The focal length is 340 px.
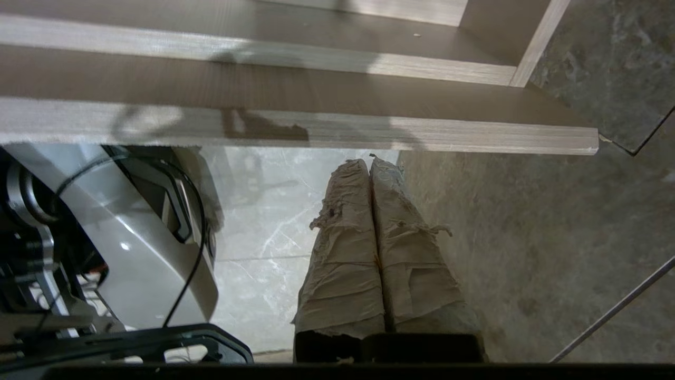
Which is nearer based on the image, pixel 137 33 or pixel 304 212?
pixel 137 33

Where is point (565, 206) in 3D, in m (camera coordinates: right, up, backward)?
(0.257, -0.019, -0.385)

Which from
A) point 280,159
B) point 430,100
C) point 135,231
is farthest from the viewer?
point 280,159

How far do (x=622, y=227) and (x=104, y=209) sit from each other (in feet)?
2.028

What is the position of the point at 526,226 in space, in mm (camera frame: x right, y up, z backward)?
(246, -48, -446)

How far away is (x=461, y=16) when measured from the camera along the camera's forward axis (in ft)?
1.243

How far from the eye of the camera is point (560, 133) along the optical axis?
0.257 metres

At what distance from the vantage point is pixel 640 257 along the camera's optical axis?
1.009 ft

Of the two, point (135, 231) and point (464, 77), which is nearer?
point (464, 77)

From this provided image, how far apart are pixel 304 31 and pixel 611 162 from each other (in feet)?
1.045

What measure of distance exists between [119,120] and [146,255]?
1.412 feet

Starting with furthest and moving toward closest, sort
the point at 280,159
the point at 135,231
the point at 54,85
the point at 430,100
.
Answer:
1. the point at 280,159
2. the point at 135,231
3. the point at 430,100
4. the point at 54,85

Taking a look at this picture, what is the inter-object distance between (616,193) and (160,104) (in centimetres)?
39.9

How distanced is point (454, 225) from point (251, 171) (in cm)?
44.3

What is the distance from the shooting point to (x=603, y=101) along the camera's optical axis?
0.338 metres

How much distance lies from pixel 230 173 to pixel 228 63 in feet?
1.733

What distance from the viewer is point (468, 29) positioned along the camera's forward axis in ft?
1.207

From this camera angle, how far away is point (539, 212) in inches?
16.64

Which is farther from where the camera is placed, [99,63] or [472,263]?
[472,263]

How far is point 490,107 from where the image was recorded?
263mm

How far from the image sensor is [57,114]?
18.4 centimetres

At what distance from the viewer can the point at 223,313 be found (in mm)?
1074

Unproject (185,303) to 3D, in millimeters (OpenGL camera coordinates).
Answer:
(-295, -216, -646)
